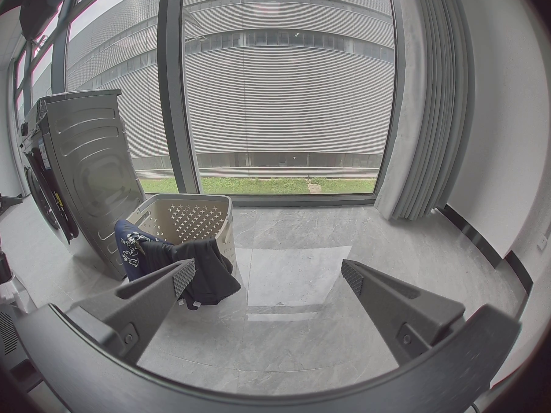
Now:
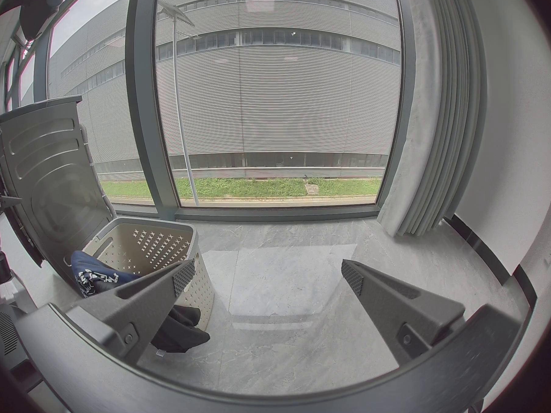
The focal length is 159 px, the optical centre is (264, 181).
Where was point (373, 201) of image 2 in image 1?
[371, 191]
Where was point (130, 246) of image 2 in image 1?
[164, 220]
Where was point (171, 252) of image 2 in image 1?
[203, 223]
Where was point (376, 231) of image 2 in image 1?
[373, 216]
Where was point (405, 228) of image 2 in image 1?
[399, 213]
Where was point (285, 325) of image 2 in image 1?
[298, 285]
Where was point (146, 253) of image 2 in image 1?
[177, 227]
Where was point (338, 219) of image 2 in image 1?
[340, 205]
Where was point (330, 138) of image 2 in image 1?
[333, 134]
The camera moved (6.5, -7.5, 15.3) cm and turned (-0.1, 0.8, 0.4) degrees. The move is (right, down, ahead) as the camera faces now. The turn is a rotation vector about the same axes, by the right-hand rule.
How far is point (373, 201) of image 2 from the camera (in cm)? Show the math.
In image 1: (371, 191)
Lens distortion: too large to triangulate
Depth ~ 104.5 cm
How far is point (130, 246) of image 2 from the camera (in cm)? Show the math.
In image 1: (164, 220)
Lens distortion: too large to triangulate
Depth ~ 48.8 cm
